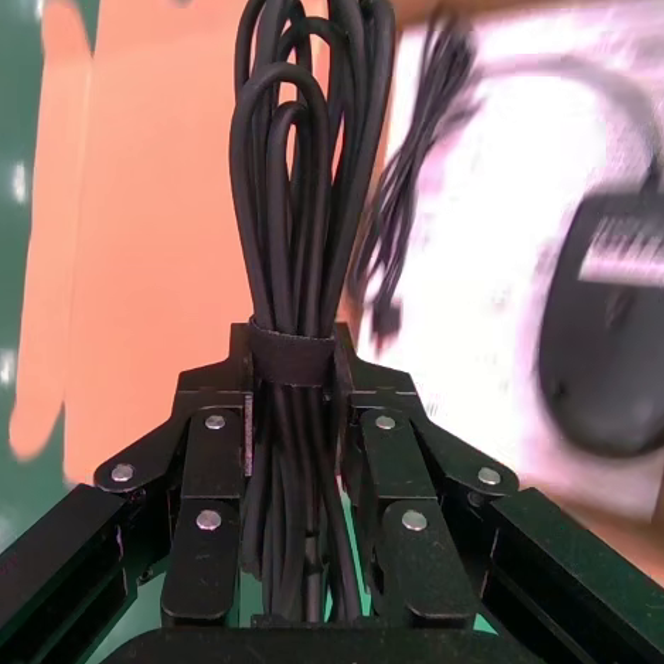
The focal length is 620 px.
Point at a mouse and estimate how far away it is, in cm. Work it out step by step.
Location: (632, 315)
Opposite edges: (617, 456), (647, 192)
Apparent size = sqrt((647 - 617)**2 + (456 - 192)**2) = 266 px
Actual size ~ 10.4 cm
Depth = focal length * actual size / apparent size = 620 * 10.4 / 266 = 24.2 cm
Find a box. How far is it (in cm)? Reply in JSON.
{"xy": [136, 279], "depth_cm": 43.7}
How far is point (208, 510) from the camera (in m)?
0.097
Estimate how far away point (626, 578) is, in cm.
8.7
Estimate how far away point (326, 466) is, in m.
0.148
